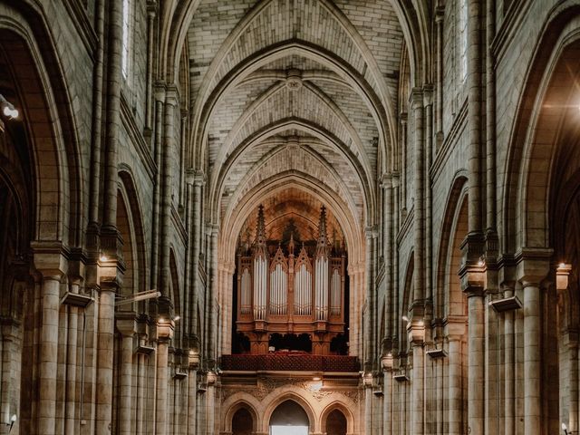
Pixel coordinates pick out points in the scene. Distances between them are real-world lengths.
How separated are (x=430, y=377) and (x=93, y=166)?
41.5ft

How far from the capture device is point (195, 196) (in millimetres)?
38938

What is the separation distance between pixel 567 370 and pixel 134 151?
1387cm

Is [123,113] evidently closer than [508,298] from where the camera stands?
No

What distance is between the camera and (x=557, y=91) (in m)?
16.7

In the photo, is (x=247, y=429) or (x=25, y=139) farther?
(x=247, y=429)

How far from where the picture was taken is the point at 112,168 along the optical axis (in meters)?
19.9

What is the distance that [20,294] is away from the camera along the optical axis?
28.7 metres

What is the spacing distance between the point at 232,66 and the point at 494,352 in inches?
876

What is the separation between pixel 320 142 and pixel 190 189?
42.7 feet

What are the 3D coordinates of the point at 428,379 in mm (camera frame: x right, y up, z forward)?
(3872, -4532, 27844)

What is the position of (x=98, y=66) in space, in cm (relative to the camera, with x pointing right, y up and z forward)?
(-382, 301, 1983)

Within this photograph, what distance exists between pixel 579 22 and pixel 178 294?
21.9 meters

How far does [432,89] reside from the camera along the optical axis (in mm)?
29188

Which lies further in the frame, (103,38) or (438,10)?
(438,10)

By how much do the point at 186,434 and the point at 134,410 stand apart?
12435mm

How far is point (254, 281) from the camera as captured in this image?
56.4 meters

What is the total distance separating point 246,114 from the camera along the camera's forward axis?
43.6 meters

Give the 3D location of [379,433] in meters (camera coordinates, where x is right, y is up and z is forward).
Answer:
(3.68, -8.91, 40.97)

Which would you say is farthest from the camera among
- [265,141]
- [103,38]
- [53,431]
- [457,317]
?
[265,141]

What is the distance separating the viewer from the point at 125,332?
2462cm

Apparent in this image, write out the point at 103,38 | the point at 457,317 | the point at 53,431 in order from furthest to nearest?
the point at 457,317 > the point at 103,38 > the point at 53,431

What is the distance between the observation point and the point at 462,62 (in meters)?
25.1
